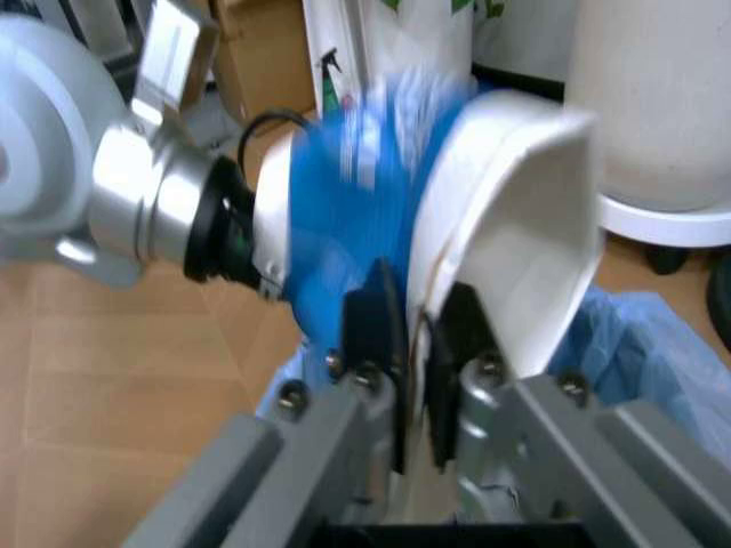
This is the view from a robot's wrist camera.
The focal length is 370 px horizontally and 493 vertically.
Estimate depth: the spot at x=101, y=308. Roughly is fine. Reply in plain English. Roughly 104 centimetres.
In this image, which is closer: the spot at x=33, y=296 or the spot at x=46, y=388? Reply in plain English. The spot at x=46, y=388 sits closer.
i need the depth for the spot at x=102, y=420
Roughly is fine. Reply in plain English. I'd say 78 centimetres.
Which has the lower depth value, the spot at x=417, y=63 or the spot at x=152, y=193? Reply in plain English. The spot at x=152, y=193 sits closer.
